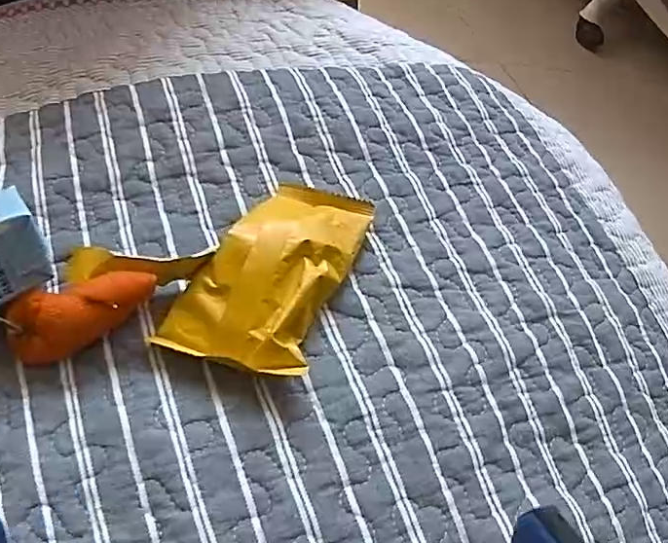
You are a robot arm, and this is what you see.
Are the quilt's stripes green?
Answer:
No, they're white.
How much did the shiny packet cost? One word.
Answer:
Unknown
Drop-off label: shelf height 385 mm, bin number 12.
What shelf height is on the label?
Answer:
385 mm
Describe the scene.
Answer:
A yellow packet lies on a grey quilted cover with white stripes, next to an orange object and a light blue box at the left edge. A paler quilted fabric shows around the cover, and a tan floor with a dark caster wheel is visible at the top right.
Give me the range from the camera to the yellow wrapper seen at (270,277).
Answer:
The yellow wrapper seen at (270,277) is at a depth of 28 centimeters.
